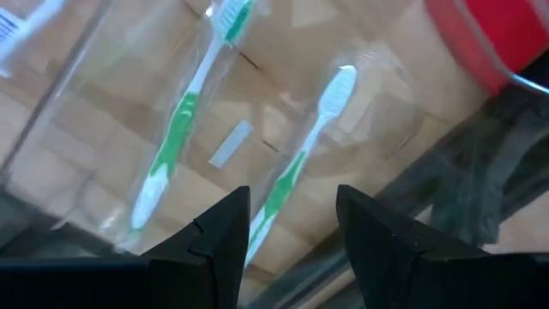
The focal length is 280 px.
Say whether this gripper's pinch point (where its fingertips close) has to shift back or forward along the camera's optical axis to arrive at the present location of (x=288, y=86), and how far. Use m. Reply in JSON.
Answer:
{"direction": "forward", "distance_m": 0.058}

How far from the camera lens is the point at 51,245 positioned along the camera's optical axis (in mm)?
215

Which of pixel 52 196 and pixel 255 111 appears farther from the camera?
pixel 52 196

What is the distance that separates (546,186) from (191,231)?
22.9cm

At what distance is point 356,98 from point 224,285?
138mm

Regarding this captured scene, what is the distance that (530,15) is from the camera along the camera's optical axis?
0.15 metres

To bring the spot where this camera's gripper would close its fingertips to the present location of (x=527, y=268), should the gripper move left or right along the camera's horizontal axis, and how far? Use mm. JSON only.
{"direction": "right", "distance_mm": 23}

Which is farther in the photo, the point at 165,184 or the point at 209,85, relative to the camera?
the point at 165,184

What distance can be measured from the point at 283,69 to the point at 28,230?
22.4 centimetres

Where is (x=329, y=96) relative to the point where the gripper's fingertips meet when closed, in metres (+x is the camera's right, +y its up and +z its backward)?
(0.024, 0.053, -0.061)

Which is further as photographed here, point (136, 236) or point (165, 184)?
point (136, 236)

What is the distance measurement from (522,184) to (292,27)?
0.584 feet

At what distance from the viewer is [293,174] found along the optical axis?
0.636 ft

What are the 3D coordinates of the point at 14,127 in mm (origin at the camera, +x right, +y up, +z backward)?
(-162, 15, -173)

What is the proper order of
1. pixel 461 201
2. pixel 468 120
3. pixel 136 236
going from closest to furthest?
pixel 461 201 < pixel 468 120 < pixel 136 236

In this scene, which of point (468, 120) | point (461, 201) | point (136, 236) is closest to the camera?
point (461, 201)

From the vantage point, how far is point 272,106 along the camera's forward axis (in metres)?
0.17

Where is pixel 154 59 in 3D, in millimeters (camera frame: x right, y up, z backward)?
(-67, 53, -158)

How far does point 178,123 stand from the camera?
0.17m

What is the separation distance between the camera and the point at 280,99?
0.17 meters

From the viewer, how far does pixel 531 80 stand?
6.28 inches

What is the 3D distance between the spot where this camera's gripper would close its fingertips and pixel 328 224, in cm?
11.6

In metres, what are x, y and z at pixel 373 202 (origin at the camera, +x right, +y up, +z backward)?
(0.032, -0.016, -0.089)

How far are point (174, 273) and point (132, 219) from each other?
0.623 ft

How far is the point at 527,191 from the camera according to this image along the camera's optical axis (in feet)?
0.60

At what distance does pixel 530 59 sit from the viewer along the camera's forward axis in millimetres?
161

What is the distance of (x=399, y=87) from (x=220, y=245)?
150 mm
